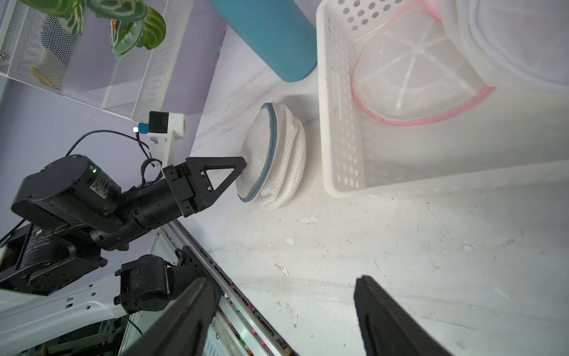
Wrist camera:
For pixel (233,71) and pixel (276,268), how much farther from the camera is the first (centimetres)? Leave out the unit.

24.1

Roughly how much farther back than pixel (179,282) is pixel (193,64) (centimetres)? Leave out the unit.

22.5

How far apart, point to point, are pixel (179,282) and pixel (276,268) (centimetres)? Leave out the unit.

23.3

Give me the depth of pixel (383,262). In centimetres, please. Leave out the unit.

23.5

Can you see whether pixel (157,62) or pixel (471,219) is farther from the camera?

pixel (157,62)

